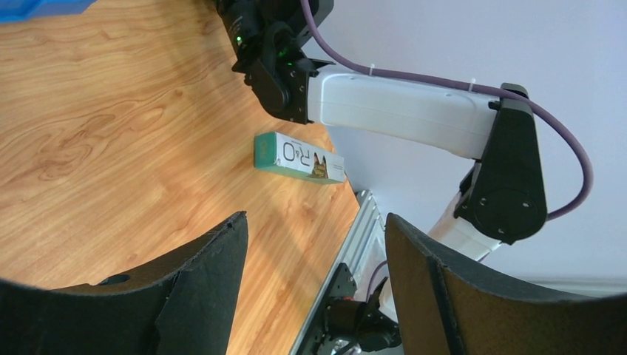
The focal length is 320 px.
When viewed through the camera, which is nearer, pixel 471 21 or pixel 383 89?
pixel 383 89

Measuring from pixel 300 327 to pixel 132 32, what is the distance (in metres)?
0.441

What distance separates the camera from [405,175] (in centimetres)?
70.1

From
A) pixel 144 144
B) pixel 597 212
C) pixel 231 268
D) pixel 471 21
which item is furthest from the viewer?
pixel 597 212

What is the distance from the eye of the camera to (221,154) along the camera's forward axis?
0.400 meters

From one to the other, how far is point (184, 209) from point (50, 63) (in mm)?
172

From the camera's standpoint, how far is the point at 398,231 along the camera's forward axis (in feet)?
0.404

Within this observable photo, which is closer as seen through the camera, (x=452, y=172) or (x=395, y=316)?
(x=395, y=316)

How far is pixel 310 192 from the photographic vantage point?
55.5 cm

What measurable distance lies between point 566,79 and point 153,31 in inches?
22.77

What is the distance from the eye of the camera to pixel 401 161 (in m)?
0.685

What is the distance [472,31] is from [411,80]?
0.274 m

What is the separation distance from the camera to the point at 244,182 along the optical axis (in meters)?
0.429

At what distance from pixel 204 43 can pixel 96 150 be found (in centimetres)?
19.5

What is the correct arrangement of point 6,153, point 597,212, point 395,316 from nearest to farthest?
point 6,153 → point 395,316 → point 597,212

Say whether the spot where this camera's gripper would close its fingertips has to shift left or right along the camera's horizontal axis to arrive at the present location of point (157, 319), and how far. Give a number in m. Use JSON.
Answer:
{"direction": "left", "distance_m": 0.032}

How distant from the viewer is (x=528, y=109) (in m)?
0.264

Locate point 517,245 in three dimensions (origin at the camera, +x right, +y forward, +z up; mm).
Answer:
(431, 688, -142)

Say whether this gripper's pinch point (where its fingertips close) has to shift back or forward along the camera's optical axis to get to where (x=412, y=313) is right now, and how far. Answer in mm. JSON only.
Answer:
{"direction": "back", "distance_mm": 45}

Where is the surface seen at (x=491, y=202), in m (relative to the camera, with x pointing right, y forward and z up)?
(0.154, 0.285, -0.020)

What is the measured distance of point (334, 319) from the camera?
510mm

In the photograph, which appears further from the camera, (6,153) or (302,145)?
(302,145)

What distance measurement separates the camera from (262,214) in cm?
45.0

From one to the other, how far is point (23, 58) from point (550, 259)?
2.897 ft

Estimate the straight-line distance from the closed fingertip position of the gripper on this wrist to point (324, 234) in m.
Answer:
0.432

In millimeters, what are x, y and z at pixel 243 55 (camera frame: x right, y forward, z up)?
(-83, 349, 137)

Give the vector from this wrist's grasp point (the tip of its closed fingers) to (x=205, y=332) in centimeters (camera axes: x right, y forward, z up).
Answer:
(-3.2, -5.6, -2.7)
